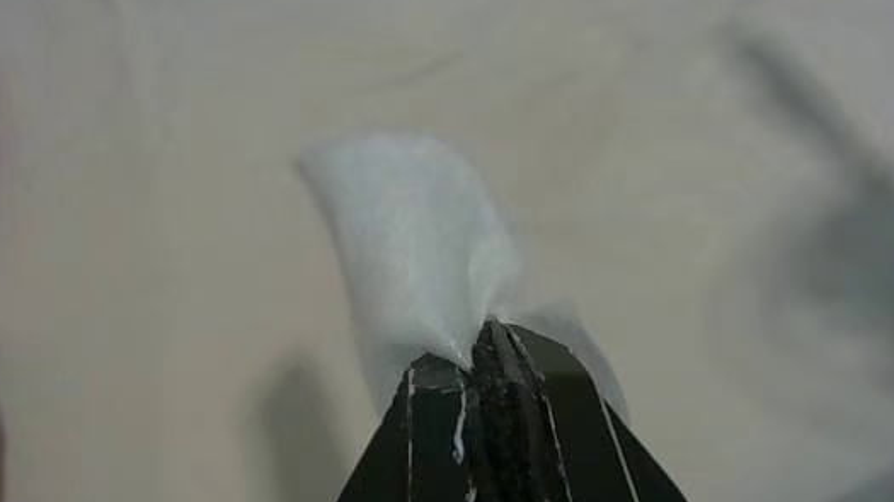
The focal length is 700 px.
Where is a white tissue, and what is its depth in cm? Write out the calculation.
Pixel: (426, 247)
Endpoints: (347, 280), (506, 231)
Size in the image = √((506 − 347)² + (280 − 231)²) = 166 px
Physical size ≈ 2.7 cm
Depth = focal length × physical size / size in the image = 700 × 2.7 / 166 = 11.4 cm
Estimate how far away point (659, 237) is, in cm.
31.6
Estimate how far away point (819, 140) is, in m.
0.334
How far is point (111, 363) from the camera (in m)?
0.305
